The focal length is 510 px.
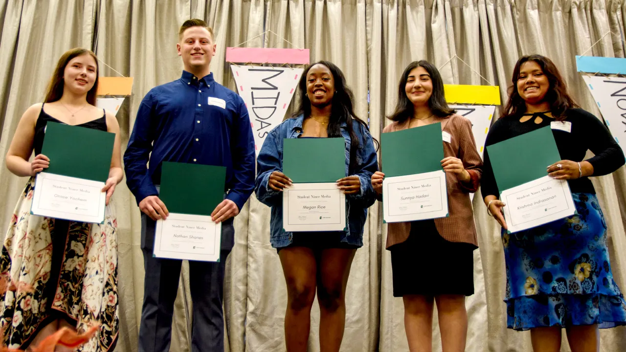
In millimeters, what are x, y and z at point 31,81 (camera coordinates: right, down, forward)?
(-1804, -607, 3242)

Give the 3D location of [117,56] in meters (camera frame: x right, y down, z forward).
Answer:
(-1.26, -0.77, 3.25)

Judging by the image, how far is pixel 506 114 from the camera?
216 centimetres

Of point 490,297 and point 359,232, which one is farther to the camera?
point 490,297

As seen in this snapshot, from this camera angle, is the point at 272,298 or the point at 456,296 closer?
the point at 456,296

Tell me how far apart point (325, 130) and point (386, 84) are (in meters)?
1.32

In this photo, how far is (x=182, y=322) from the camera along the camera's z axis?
292 centimetres

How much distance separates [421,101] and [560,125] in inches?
21.2

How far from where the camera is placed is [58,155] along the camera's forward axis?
1.85 metres

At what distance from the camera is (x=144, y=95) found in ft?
10.4

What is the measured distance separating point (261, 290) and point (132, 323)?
77 centimetres

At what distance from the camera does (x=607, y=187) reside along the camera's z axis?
3287mm

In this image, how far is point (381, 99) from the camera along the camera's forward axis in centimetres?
335

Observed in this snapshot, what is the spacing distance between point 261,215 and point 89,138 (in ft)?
4.36

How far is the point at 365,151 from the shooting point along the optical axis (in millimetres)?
2113

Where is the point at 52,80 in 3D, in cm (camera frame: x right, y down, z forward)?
(-110, -40, 213)

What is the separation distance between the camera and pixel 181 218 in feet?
5.97

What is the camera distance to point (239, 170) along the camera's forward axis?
2051 mm

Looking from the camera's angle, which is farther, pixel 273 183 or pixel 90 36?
pixel 90 36

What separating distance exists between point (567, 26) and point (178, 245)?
322 centimetres

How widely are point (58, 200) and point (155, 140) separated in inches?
16.8
